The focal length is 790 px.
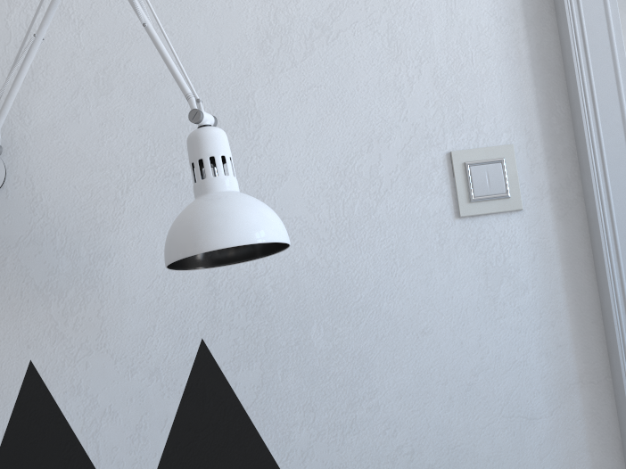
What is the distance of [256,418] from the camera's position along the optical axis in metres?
1.45

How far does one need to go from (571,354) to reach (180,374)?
0.74 meters

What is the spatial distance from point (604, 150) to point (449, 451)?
0.63 meters

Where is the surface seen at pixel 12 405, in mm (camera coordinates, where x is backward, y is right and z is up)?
(-1440, -556, -315)

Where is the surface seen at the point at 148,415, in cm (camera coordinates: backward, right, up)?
(-145, -30, -33)

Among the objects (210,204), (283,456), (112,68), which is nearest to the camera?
(210,204)

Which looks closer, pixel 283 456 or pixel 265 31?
pixel 283 456

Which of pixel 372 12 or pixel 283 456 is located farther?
pixel 372 12

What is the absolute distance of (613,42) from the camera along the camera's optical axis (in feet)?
4.99

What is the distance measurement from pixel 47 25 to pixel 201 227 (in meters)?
0.54

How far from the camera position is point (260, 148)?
152 centimetres

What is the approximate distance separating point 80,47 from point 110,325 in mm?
536

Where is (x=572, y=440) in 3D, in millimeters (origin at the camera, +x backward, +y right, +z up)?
(-1464, 485, -384)

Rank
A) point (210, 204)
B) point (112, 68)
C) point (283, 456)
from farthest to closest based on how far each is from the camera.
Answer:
point (112, 68), point (283, 456), point (210, 204)

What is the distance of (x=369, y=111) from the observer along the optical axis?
60.6 inches

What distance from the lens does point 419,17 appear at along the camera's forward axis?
1.57 meters

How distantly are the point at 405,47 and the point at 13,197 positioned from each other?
80 centimetres

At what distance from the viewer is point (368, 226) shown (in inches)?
59.4

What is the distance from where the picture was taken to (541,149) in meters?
1.54

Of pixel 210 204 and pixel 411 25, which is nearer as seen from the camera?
pixel 210 204

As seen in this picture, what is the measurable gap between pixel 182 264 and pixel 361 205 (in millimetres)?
386

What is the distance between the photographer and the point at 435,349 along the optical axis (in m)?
1.48

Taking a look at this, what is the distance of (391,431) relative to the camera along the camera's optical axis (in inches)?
57.3
